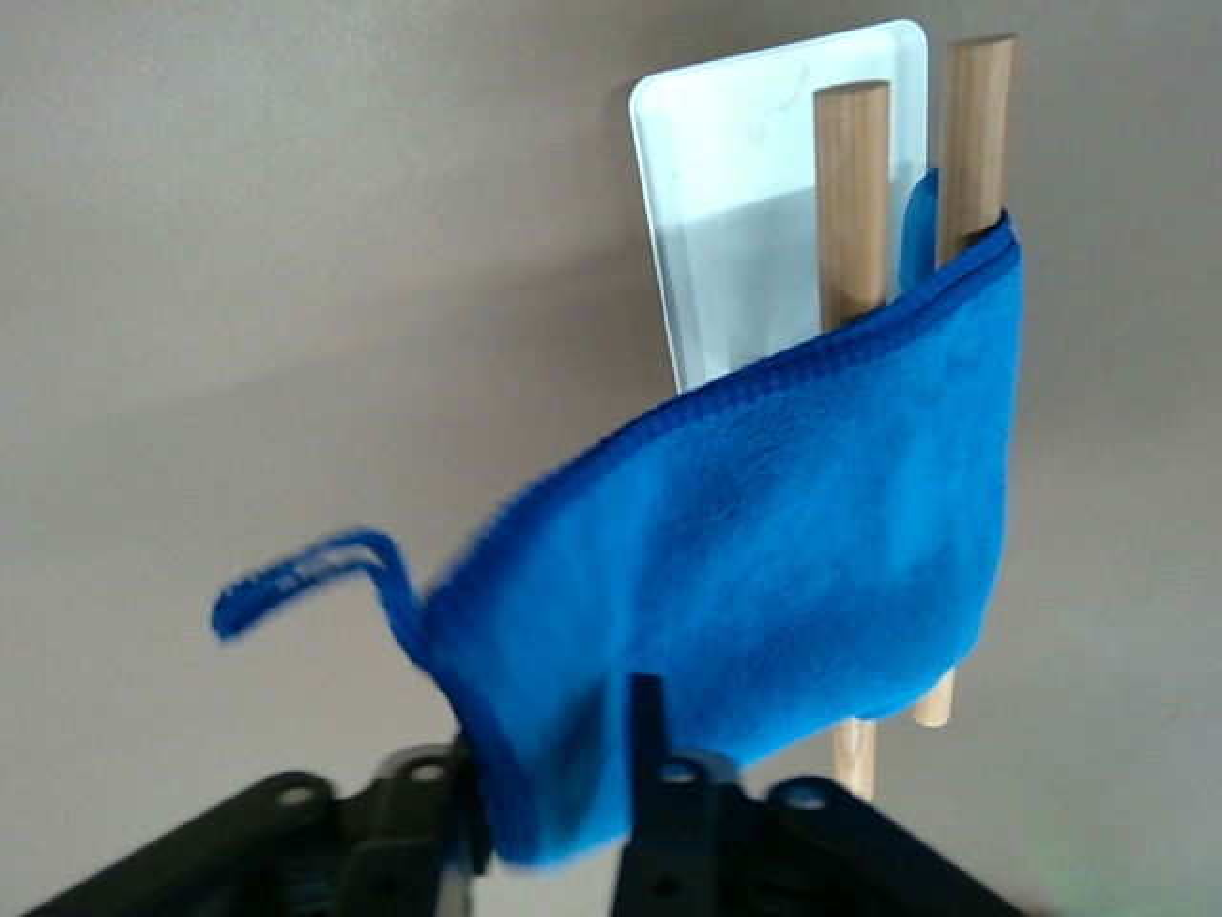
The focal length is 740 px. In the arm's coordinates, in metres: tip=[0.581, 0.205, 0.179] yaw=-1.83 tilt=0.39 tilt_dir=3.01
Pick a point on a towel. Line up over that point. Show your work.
Towel: pixel (778, 545)
Where the gripper would land: (570, 746)
Offset right in the image ≈ 0.052 m
Offset up in the image ≈ 0.031 m
Image right, in the arm's axes = (cos(yaw), sin(yaw)) = (cos(-1.83), sin(-1.83)) = (-0.256, -0.967)
Image up, in the arm's axes = (-sin(yaw), cos(yaw)) = (0.967, -0.256)
Move = offset right × image right + offset up × image up = 0.052 × (-0.256, -0.967) + 0.031 × (0.967, -0.256) = (0.017, -0.058) m
Target = tip + move = (0.581, 0.205) + (0.017, -0.058) = (0.598, 0.147) m
Distance to move = √(0.017² + (-0.058)²) = 0.060 m
Lined up before moving (within 0.02 m)? 0.060 ≥ 0.02, so no
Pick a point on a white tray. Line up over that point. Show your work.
White tray: pixel (722, 128)
Where the gripper would land: (570, 746)
Offset right in the image ≈ 0.063 m
Offset up in the image ≈ 0.116 m
Image right, in the arm's axes = (cos(yaw), sin(yaw)) = (cos(-1.83), sin(-1.83)) = (-0.256, -0.967)
Image up, in the arm's axes = (-sin(yaw), cos(yaw)) = (0.967, -0.256)
Move = offset right × image right + offset up × image up = 0.063 × (-0.256, -0.967) + 0.116 × (0.967, -0.256) = (0.096, -0.091) m
Target = tip + move = (0.581, 0.205) + (0.096, -0.091) = (0.677, 0.114) m
Distance to move = √(0.096² + (-0.091)²) = 0.132 m
Lined up before moving (within 0.02 m)? 0.132 ≥ 0.02, so no
